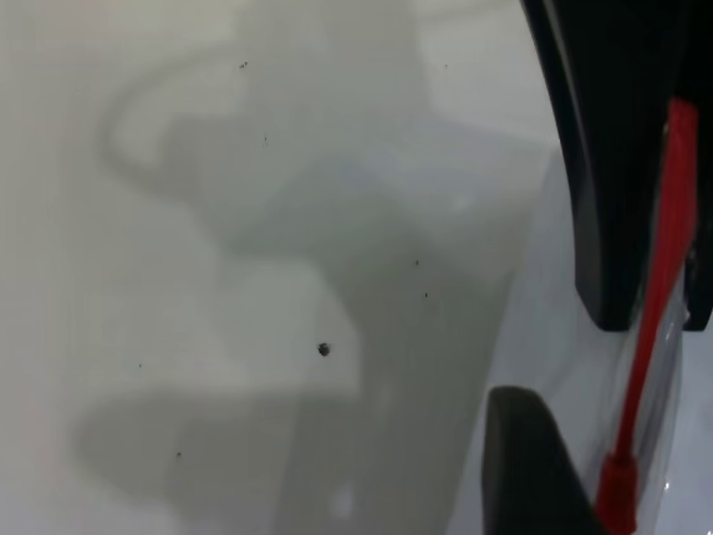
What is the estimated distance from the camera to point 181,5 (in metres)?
0.291

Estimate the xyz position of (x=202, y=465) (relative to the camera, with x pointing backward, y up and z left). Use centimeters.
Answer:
(-25.7, -6.7, 5.2)

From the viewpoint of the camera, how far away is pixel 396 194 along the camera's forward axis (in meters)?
0.293

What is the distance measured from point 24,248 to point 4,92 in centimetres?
5.7

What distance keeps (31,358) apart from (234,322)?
6.7cm

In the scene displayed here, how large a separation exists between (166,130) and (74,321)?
0.251 feet

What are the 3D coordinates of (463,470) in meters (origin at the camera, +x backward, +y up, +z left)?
(-0.275, -0.073, -0.038)

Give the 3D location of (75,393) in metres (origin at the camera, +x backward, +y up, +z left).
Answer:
(-0.253, -0.042, 0.093)

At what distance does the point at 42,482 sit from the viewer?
24.6cm

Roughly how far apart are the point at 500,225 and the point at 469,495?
102 mm

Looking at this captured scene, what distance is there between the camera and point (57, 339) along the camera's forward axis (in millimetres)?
256

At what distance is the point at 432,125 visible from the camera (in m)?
0.302

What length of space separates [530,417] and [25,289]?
20.1cm

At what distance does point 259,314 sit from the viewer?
10.70 inches

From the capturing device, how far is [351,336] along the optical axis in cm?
27.7

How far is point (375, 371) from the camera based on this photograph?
0.904 feet

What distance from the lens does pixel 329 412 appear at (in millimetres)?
269

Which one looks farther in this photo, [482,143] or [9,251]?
[482,143]

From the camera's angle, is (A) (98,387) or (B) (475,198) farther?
(B) (475,198)

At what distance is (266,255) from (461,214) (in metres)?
0.078
